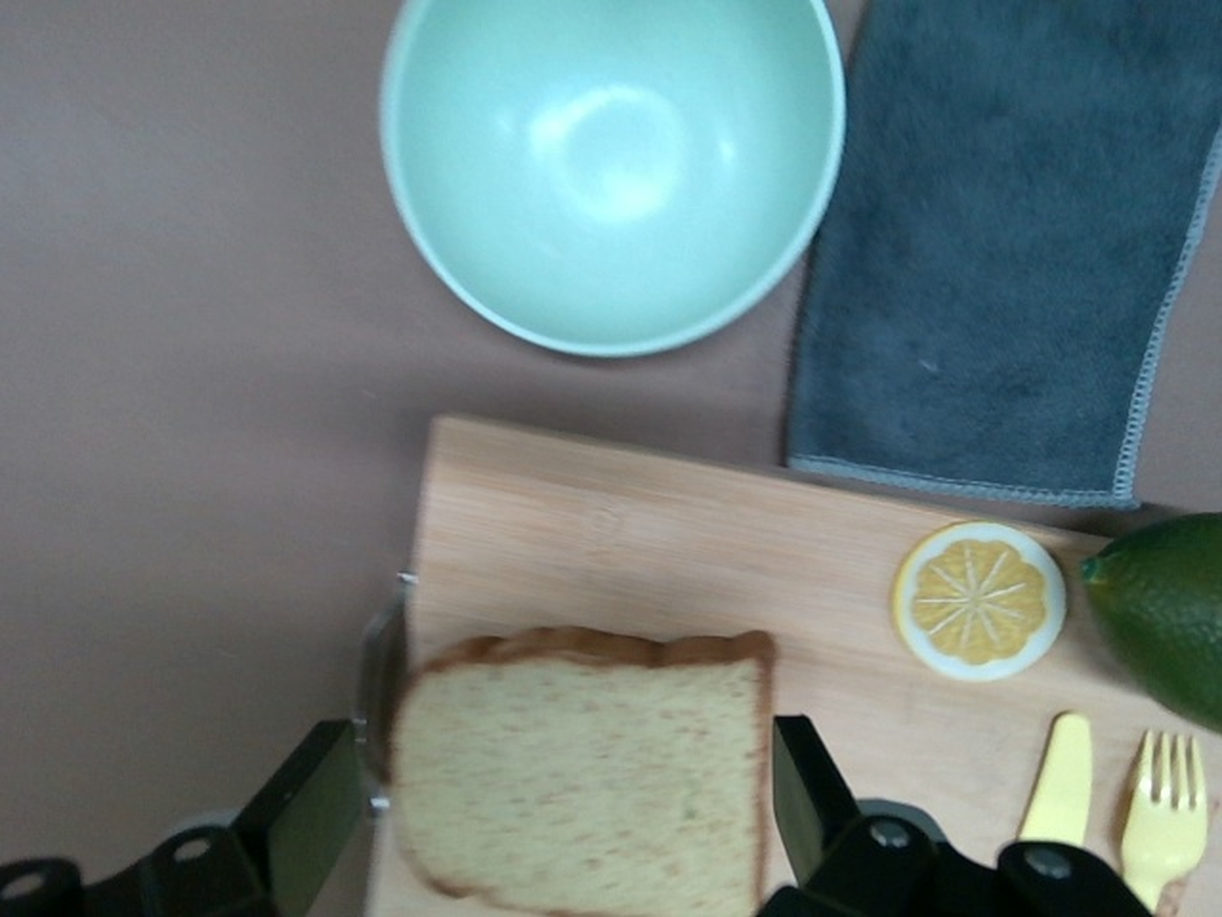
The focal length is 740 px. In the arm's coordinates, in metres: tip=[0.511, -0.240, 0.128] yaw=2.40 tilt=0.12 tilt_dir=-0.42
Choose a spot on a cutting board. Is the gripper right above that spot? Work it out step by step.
Cutting board: pixel (545, 526)
Where the gripper would land: (618, 573)
Error right in the image: about -0.027 m
Error up in the image: about 0.017 m
Image right, in the arm's axes = (cos(yaw), sin(yaw)) = (cos(2.40), sin(2.40)) = (-0.737, 0.675)
Image up, in the arm's axes = (-sin(yaw), cos(yaw)) = (-0.675, -0.737)
Move = error right * image right + error up * image up = -0.027 * (-0.737, 0.675) + 0.017 * (-0.675, -0.737) = (0.008, -0.031) m
Goal = tip + move = (0.511, -0.240) + (0.008, -0.031) = (0.519, -0.271) m
Distance to move = sqrt(0.008^2 + (-0.031)^2) = 0.032 m
Lined up (within 0.02 m)? 0.032 >= 0.02, so no
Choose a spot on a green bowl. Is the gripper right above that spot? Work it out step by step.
Green bowl: pixel (613, 167)
Where the gripper would land: (618, 573)
Error right in the image: about 0.001 m
Error up in the image: about 0.144 m
Image right, in the arm's axes = (cos(yaw), sin(yaw)) = (cos(2.40), sin(2.40)) = (-0.737, 0.675)
Image up, in the arm's axes = (-sin(yaw), cos(yaw)) = (-0.675, -0.737)
Move = error right * image right + error up * image up = 0.001 * (-0.737, 0.675) + 0.144 * (-0.675, -0.737) = (-0.098, -0.105) m
Goal = tip + move = (0.511, -0.240) + (-0.098, -0.105) = (0.413, -0.345) m
Distance to move = sqrt((-0.098)^2 + (-0.105)^2) = 0.144 m
Lined up (within 0.02 m)? 0.144 >= 0.02, so no
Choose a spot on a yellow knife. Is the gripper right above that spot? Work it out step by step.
Yellow knife: pixel (1058, 810)
Where the gripper would land: (618, 573)
Error right in the image: about 0.162 m
Error up in the image: about -0.086 m
Image right, in the arm's axes = (cos(yaw), sin(yaw)) = (cos(2.40), sin(2.40)) = (-0.737, 0.675)
Image up, in the arm's axes = (-sin(yaw), cos(yaw)) = (-0.675, -0.737)
Move = error right * image right + error up * image up = 0.162 * (-0.737, 0.675) + (-0.086) * (-0.675, -0.737) = (-0.061, 0.173) m
Goal = tip + move = (0.511, -0.240) + (-0.061, 0.173) = (0.450, -0.067) m
Distance to move = sqrt((-0.061)^2 + 0.173^2) = 0.183 m
Lined up (within 0.02 m)? 0.183 >= 0.02, so no
